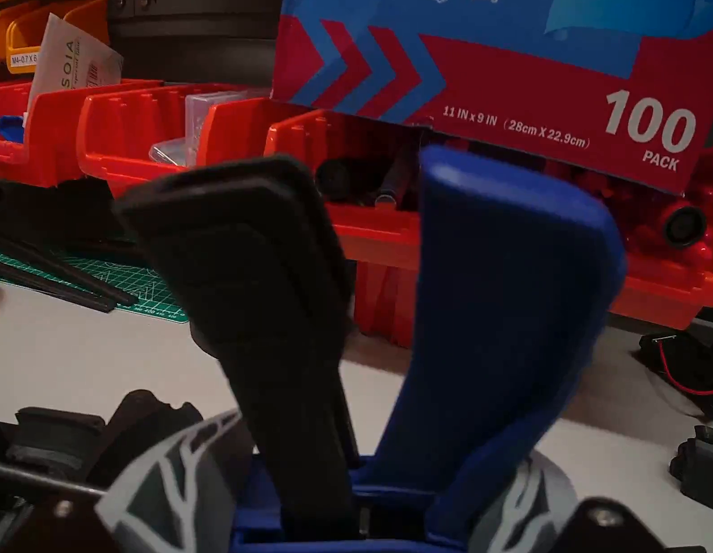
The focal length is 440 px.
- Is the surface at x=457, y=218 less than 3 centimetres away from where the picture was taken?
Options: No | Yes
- No
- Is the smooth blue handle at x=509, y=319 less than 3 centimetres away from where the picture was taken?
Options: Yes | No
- No
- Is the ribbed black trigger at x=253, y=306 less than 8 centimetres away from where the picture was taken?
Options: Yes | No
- Yes
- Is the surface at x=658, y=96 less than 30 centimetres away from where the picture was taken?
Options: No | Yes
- Yes
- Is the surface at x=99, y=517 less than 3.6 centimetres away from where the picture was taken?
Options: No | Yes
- No
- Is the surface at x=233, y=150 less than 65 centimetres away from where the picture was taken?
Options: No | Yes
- Yes
